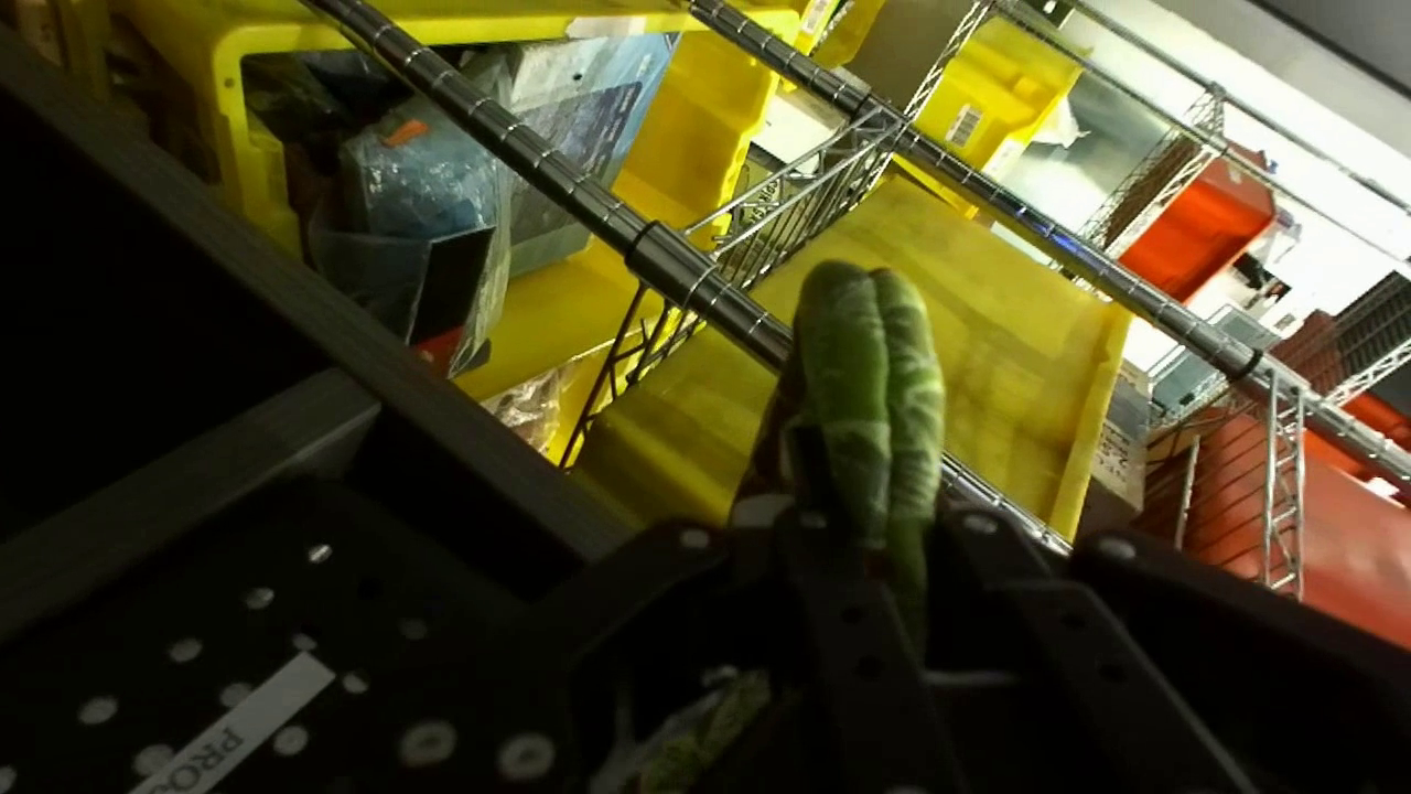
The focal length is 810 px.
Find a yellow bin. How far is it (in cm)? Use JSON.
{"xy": [1006, 78], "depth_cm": 176.7}
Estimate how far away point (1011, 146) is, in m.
1.822
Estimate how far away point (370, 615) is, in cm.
23.5
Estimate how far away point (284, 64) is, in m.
0.544
